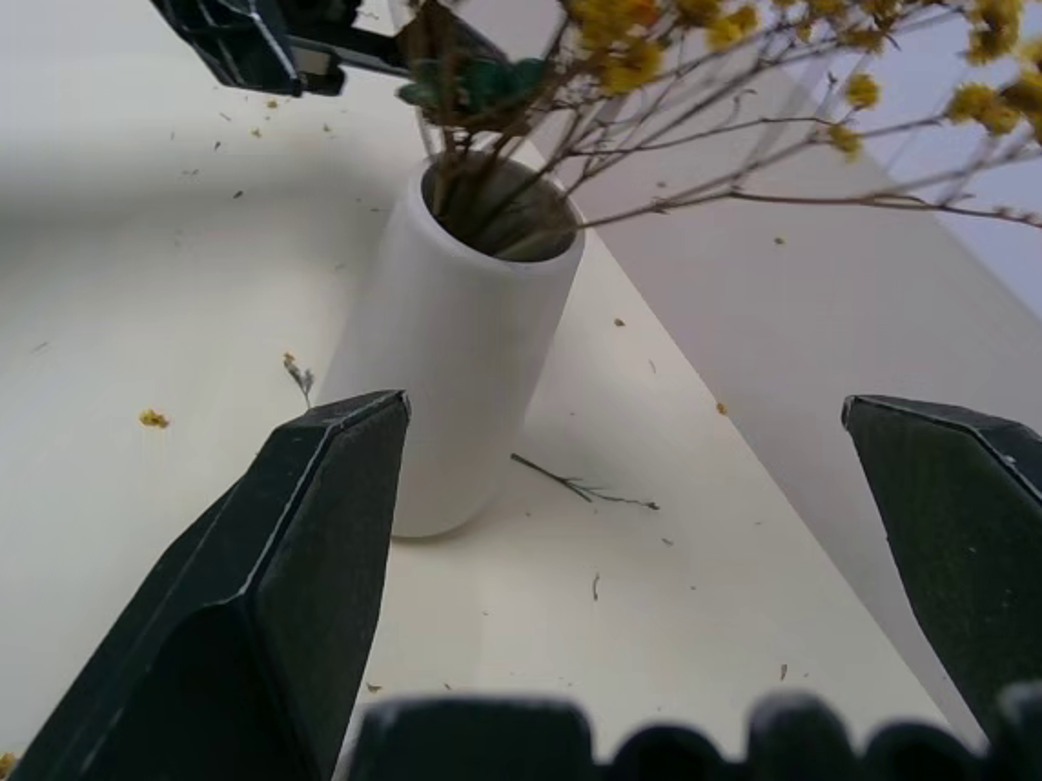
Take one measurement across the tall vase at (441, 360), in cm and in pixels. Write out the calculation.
Actual size ≈ 6.8 cm
Opposite edges: (349, 323), (529, 396)
Size in pixels = √((529 - 349)² + (396 - 323)²) = 194 px
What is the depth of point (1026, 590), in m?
0.068
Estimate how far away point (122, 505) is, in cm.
25.6
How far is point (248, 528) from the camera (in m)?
0.063
